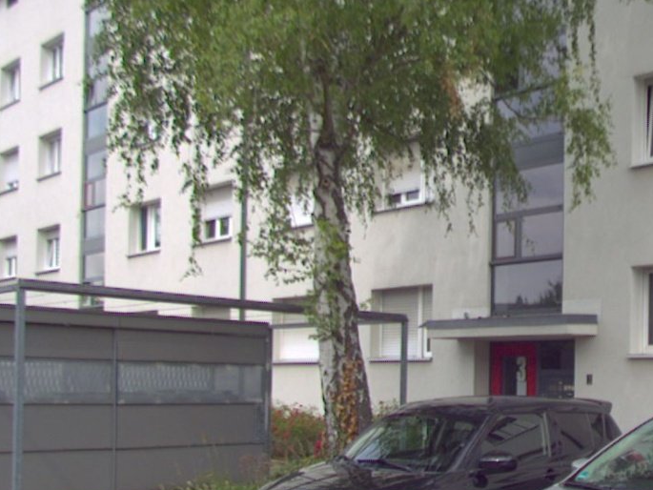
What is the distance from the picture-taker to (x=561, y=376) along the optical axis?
1463 cm

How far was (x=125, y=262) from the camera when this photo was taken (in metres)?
26.6

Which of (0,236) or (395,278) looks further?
(0,236)

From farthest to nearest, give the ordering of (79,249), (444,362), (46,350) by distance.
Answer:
(79,249) → (444,362) → (46,350)

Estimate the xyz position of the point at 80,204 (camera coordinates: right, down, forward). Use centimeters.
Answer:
(-677, -102, 2924)

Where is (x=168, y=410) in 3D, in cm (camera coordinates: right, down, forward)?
(-201, 210, 1284)

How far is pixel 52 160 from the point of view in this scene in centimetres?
3176

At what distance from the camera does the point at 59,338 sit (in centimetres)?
1219

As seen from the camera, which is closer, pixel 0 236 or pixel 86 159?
pixel 86 159

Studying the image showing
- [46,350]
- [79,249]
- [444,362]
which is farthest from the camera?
[79,249]

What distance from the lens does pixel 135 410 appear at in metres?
12.6

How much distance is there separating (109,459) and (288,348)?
855 cm

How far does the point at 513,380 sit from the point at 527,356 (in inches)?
49.0

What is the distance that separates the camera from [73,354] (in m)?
12.3

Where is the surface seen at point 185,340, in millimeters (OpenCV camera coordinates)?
(-1802, 1252, 13116)

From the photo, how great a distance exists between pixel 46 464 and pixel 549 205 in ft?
32.0

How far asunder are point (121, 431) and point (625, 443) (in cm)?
817

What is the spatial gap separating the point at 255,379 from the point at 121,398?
1.93 metres

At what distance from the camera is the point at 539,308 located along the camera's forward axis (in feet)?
56.0

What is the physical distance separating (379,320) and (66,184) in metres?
20.6

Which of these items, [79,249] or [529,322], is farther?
[79,249]

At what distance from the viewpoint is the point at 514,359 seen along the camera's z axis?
16424mm

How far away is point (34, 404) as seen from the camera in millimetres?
11953
